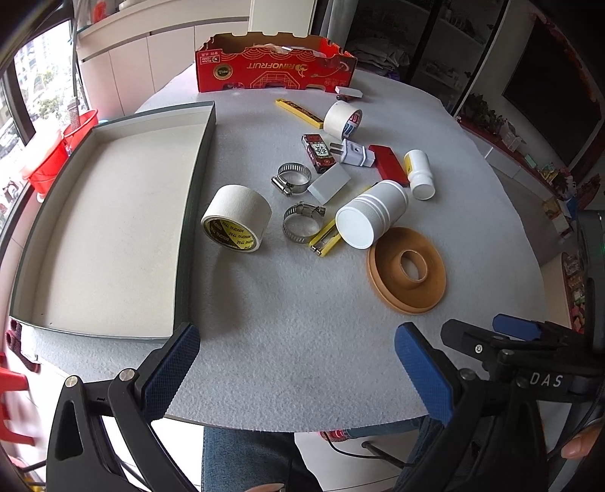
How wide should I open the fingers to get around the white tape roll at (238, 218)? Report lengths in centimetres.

Somewhere near 4.4 cm.

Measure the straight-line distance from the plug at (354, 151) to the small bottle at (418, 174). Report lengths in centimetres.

I'd say 8.1 cm.

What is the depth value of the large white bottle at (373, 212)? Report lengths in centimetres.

Approximately 16.8 cm.

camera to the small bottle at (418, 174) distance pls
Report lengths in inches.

9.2 in, roughly.

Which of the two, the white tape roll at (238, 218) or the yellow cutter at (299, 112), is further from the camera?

The yellow cutter is further.

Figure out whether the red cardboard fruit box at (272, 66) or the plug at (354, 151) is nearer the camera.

That would be the plug.

